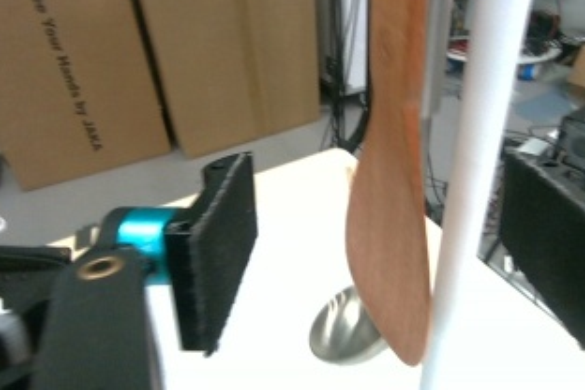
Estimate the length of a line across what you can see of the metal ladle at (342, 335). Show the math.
Actual span ~ 4.4 cm
Edges: (325, 306), (358, 363)
Apparent span = sqrt((358 - 325)**2 + (363 - 306)**2) = 66 px
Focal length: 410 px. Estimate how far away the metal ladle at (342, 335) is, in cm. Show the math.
Distance = focal length * actual span / apparent span = 410 * 4.4 / 66 = 27.3 cm
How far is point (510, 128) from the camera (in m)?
2.194
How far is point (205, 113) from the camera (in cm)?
187.9
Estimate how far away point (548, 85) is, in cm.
266.7
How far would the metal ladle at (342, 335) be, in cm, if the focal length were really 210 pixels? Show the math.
Distance = focal length * actual span / apparent span = 210 * 4.4 / 66 = 14.0 cm
